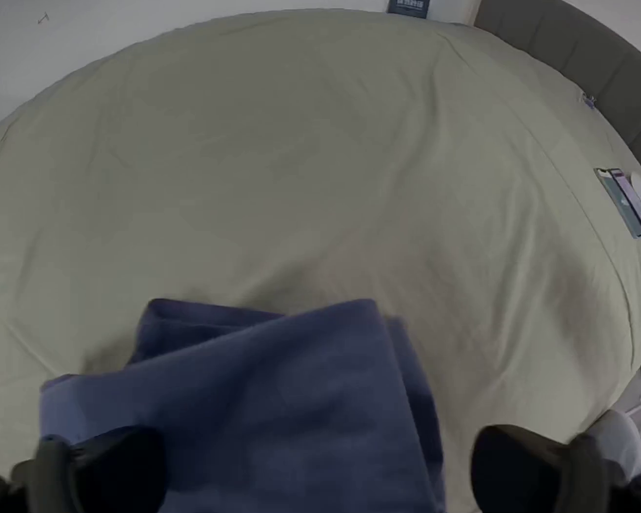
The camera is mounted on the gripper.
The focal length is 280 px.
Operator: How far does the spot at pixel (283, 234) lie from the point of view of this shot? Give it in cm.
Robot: 19.4
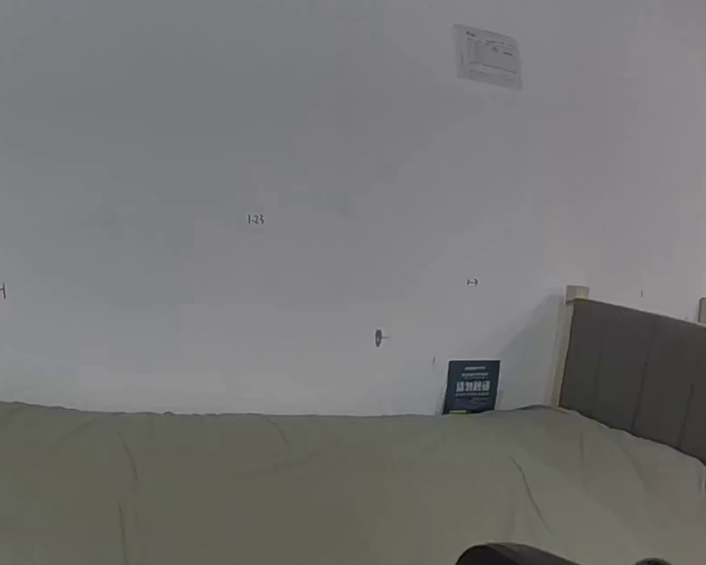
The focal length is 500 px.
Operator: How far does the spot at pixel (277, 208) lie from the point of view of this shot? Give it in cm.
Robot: 121.1
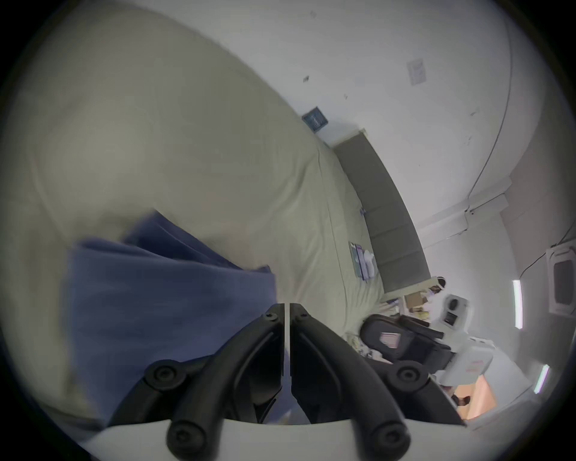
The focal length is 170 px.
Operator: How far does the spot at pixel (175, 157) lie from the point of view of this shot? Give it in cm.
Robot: 21.7
